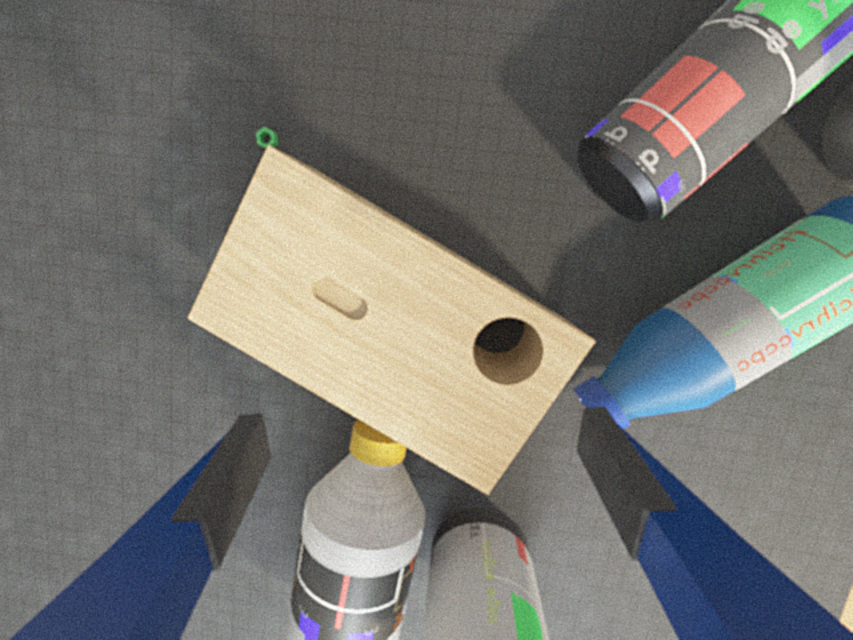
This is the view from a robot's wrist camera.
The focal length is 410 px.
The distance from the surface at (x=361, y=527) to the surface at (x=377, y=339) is 9.5 centimeters.
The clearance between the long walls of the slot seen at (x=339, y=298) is 1.2 centimeters.
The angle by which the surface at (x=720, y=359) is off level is 5 deg.
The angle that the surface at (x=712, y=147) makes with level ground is 29 deg.
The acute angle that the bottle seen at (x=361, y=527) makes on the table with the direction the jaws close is 78 deg.
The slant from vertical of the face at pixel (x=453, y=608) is 0 deg.
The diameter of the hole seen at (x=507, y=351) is 3.2 centimeters.
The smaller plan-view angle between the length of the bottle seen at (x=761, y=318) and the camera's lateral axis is 36 deg.
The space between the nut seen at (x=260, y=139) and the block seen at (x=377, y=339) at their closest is 2.4 centimeters.
